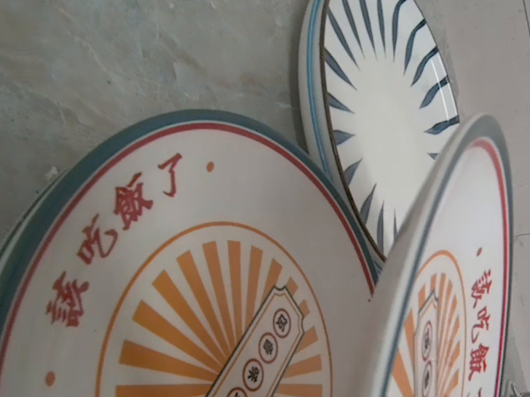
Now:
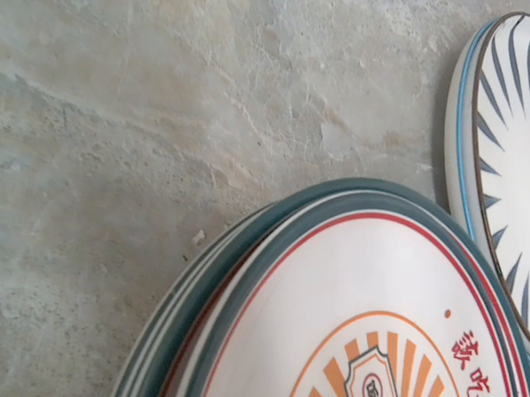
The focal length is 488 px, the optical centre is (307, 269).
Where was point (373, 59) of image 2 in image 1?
[225, 1]
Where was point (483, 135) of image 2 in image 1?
[333, 74]
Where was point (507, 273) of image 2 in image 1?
[360, 204]
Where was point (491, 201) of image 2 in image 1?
[344, 136]
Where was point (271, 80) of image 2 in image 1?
[117, 19]
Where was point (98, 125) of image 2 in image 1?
out of view
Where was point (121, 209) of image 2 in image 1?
out of view
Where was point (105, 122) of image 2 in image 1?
out of view
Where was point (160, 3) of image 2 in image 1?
out of view
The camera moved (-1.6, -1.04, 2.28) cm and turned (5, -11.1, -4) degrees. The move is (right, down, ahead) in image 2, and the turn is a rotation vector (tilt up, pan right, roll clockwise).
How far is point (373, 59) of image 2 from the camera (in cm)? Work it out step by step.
Same point in image 1: (225, 1)
Lens distortion: small, but non-square pixels can throw off triangulation
Depth ≈ 23.4 cm
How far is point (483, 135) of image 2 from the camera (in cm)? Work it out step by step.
Same point in image 1: (333, 74)
Lens distortion: small, but non-square pixels can throw off triangulation
Depth ≈ 26.1 cm
